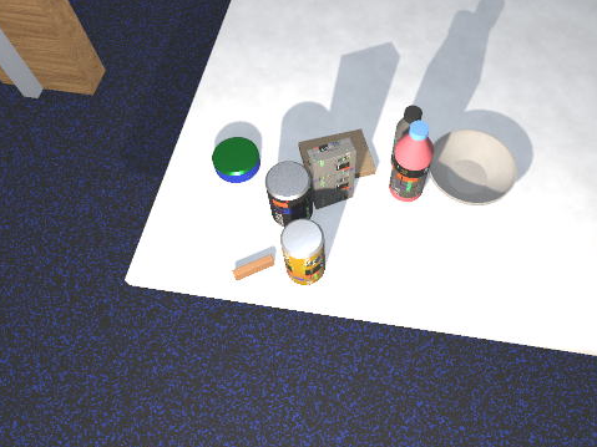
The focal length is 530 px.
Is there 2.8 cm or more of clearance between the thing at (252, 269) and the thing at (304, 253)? No.
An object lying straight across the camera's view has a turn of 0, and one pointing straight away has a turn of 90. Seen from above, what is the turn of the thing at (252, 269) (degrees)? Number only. 23
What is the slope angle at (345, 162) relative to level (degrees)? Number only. 90
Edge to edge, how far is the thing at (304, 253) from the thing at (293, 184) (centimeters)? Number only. 4.2
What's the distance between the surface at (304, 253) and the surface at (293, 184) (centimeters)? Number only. 12.6
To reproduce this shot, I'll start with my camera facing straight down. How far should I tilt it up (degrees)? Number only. 27
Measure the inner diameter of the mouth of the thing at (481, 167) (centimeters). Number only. 15.6
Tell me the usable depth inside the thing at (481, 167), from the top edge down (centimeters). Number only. 3.9
